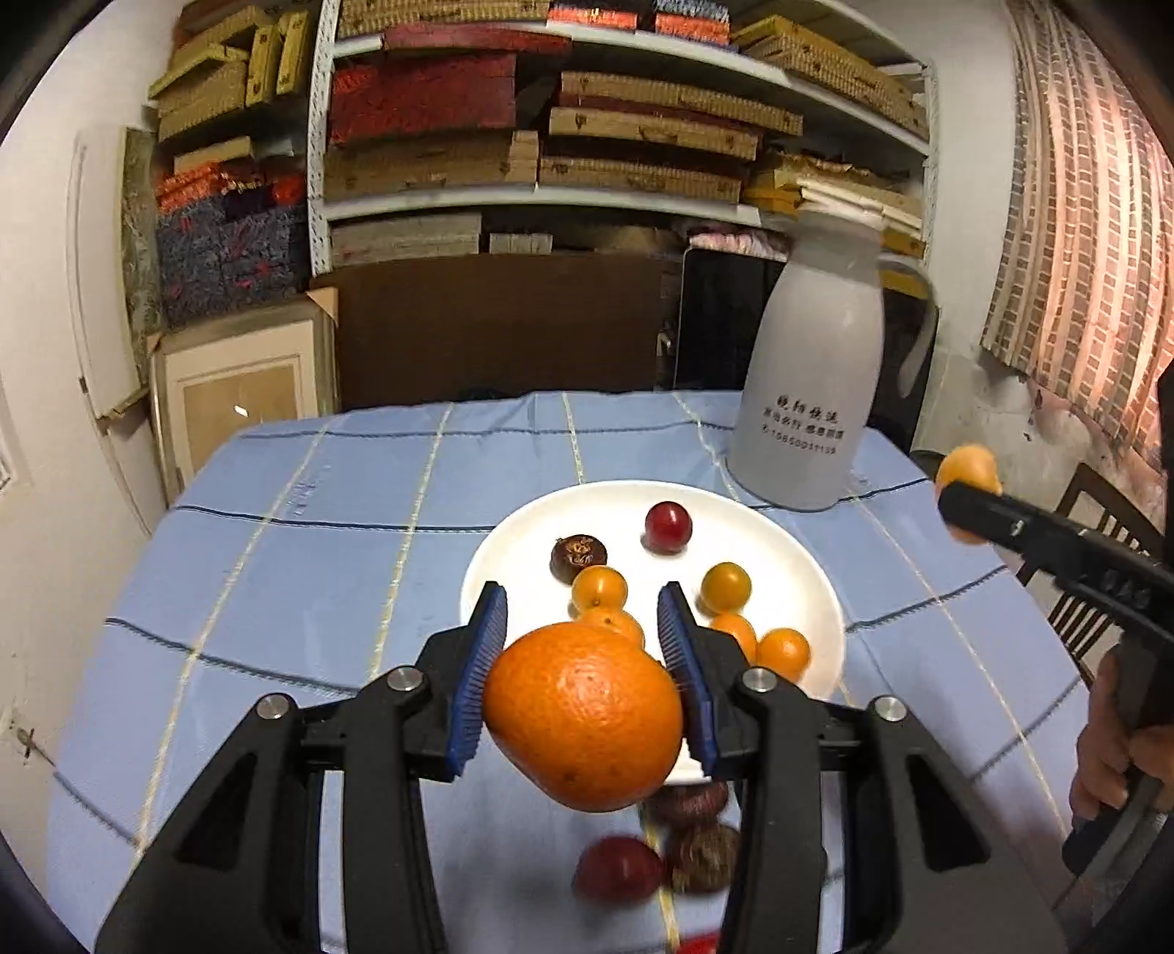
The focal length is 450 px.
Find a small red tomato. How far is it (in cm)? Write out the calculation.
Pixel: (666, 525)
Endpoints: (666, 553), (670, 501)
Apparent span = √((670 − 666)² + (553 − 501)²) = 52 px
Physical span ≈ 4.1 cm
Depth = focal length × physical span ÷ apparent span = 450 × 4.1 ÷ 52 = 35.5 cm
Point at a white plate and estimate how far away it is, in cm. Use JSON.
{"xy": [792, 591], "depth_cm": 30.9}
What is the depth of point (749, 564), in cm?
34.2
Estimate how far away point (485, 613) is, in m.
0.10
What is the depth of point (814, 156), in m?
1.09
